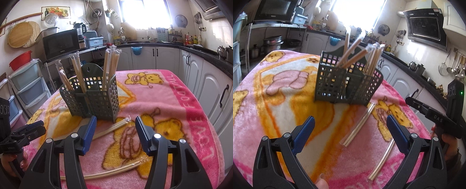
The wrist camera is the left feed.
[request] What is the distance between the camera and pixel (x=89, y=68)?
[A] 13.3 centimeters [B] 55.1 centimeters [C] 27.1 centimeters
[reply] C
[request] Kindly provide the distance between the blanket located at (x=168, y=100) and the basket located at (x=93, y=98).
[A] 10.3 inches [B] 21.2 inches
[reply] A
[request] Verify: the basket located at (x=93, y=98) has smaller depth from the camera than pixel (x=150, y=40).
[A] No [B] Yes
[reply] B
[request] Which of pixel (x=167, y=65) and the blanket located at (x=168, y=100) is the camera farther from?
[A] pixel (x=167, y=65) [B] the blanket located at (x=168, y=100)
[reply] A
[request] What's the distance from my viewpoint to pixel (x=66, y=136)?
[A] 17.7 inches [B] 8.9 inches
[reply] B
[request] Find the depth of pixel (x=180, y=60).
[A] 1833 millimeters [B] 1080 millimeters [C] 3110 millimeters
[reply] B
